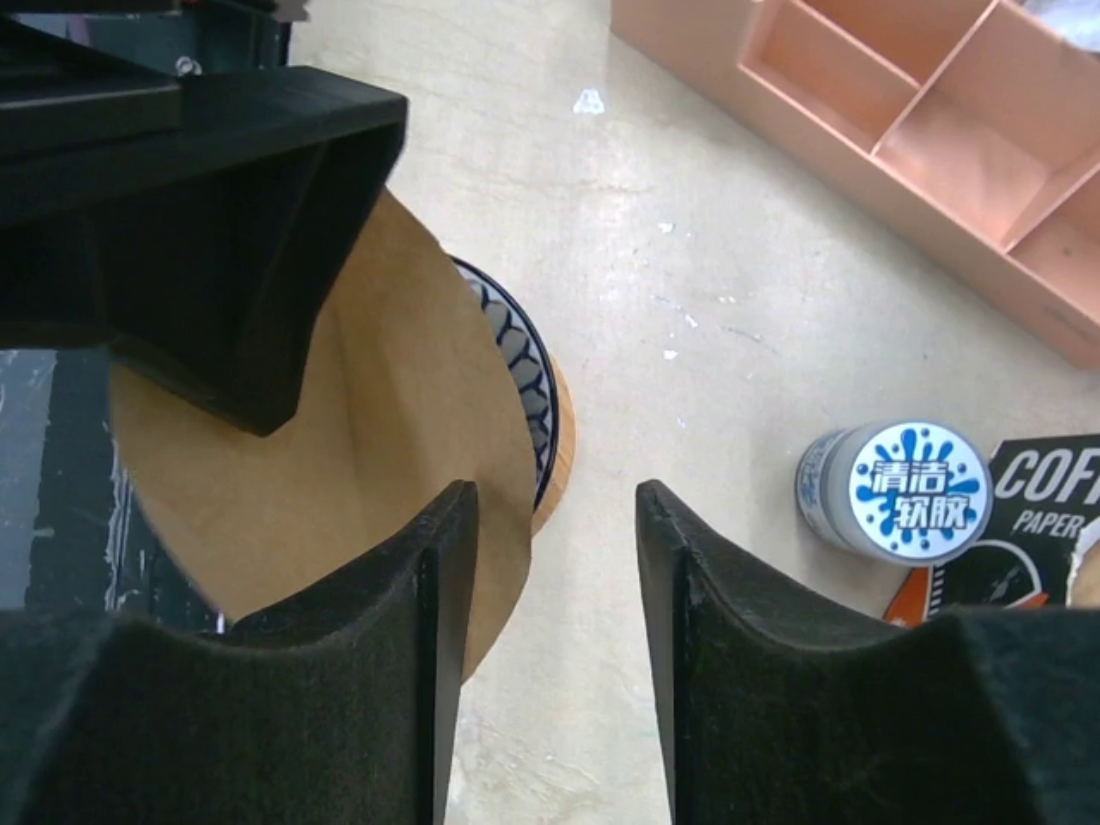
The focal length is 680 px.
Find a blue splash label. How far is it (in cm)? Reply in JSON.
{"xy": [918, 485], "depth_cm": 28.9}
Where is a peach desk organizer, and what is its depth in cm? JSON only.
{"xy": [949, 112], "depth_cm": 34.2}
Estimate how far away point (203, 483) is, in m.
0.137
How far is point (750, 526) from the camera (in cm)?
36.0
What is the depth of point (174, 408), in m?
0.131
